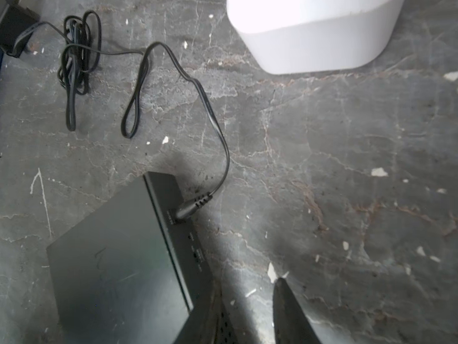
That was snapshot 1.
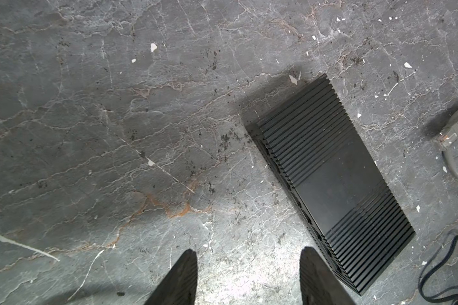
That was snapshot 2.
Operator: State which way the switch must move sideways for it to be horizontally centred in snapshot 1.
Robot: Right.
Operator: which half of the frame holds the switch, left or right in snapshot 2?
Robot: Right.
